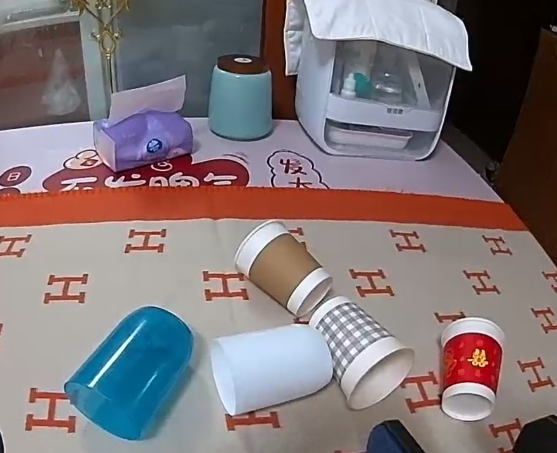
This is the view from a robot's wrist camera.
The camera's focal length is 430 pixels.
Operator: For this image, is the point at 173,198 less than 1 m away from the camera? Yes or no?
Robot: yes
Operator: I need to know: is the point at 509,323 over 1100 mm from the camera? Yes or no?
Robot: no
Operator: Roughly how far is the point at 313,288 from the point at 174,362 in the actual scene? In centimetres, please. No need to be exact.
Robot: about 15 cm
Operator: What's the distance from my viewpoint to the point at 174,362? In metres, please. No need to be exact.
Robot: about 0.33 m
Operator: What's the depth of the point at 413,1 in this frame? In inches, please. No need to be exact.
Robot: about 25 in
